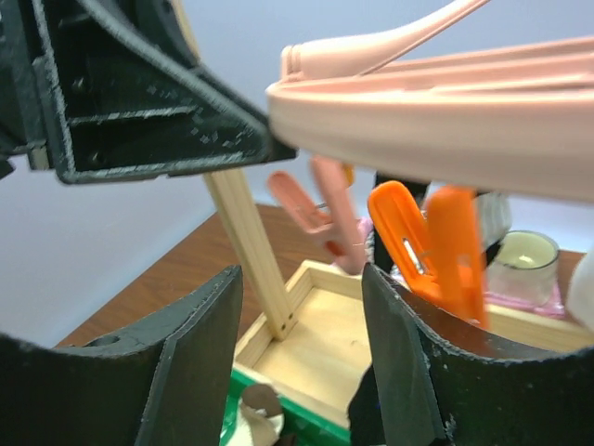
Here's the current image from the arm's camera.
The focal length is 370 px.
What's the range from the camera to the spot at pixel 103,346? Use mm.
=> roughly 69 mm
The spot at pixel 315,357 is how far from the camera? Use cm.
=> roughly 53.9 cm
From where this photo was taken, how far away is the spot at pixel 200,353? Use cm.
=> roughly 9.0 cm
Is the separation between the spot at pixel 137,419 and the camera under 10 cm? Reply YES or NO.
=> YES
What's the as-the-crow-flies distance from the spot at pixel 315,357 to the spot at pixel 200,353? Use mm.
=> roughly 478 mm
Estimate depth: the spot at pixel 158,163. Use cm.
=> roughly 15.3 cm
